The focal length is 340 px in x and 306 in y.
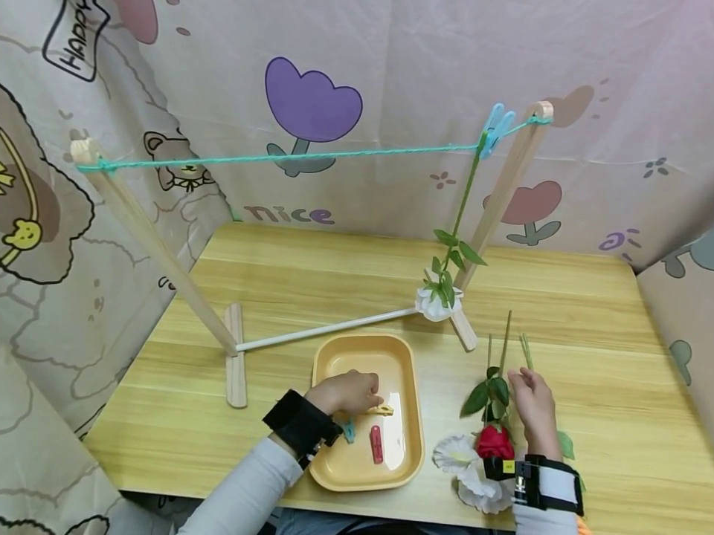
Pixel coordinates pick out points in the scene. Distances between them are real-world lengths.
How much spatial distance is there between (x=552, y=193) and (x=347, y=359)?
1.709 feet

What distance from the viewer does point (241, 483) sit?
15.05 inches

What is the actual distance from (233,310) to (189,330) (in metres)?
0.083

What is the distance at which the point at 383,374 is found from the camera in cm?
60.0

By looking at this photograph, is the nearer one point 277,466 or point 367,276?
point 277,466

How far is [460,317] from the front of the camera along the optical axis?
0.637 metres

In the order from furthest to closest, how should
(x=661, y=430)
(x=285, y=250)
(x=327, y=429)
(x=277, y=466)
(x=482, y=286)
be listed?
(x=285, y=250) > (x=482, y=286) > (x=661, y=430) > (x=327, y=429) > (x=277, y=466)

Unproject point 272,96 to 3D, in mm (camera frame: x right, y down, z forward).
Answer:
(-126, -284, 526)

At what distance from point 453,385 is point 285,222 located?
1.798ft

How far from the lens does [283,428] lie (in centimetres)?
40.7

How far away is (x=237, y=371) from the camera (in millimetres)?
610

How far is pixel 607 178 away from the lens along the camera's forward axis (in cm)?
58.7

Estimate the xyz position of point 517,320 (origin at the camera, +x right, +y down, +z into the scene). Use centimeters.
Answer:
(32.4, 12.0, 65.9)

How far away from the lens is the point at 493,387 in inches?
22.49

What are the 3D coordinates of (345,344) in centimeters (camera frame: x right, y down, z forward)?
(-1.9, 14.8, 59.6)

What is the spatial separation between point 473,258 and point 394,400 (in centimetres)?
30.4

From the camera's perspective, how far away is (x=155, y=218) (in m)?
0.647

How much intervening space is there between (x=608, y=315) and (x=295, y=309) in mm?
649

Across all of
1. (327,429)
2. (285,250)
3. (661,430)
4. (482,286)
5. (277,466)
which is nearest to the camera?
(277,466)

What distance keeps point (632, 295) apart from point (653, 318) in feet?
0.226

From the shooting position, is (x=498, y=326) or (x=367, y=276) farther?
(x=367, y=276)

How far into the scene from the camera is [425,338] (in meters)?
0.646
